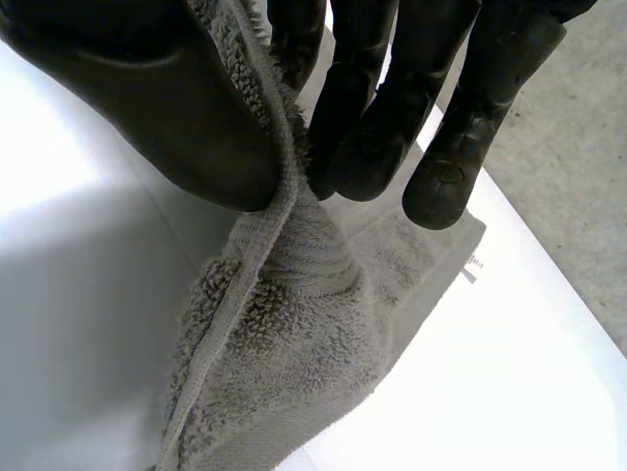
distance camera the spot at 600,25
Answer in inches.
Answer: Its depth is about 19.5 inches.
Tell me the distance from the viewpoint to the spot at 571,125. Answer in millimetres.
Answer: Close to 537 millimetres.
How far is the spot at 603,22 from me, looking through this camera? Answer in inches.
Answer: That's 19.4 inches.
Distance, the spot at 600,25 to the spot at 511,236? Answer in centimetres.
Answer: Close to 27.6 centimetres.
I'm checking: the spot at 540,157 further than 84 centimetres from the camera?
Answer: no
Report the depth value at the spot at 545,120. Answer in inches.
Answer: Maybe 21.7 inches.
